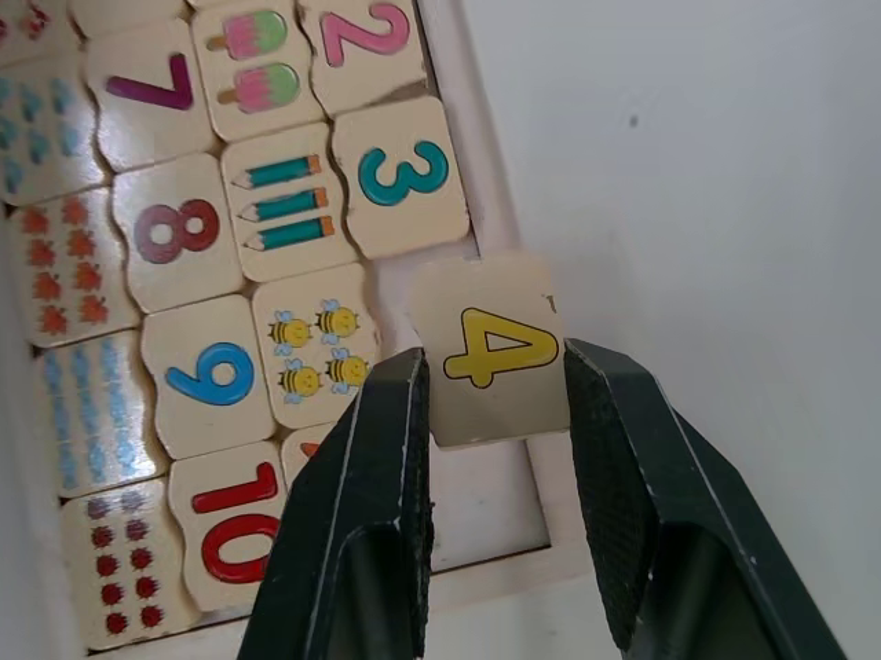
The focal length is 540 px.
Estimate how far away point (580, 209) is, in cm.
12.7
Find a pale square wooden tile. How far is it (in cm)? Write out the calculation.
Pixel: (69, 250)
Opposite edges: (54, 199), (85, 337)
Apparent size = sqrt((85 - 54)^2 + (337 - 199)^2) = 141 px
Real size: about 3.5 cm
Distance from the camera = focal length * real size / apparent size = 540 * 3.5 / 141 = 13.4 cm
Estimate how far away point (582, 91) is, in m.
0.128
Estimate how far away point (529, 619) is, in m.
0.123
